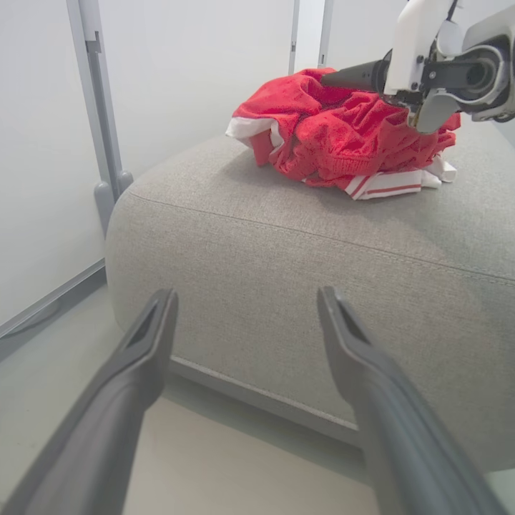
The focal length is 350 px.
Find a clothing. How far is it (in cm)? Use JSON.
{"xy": [330, 134], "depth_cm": 32.6}
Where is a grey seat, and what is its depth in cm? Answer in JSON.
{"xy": [458, 263], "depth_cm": 30.8}
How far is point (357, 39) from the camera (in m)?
1.30
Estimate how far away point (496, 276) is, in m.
0.30
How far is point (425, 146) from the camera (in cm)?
34.3
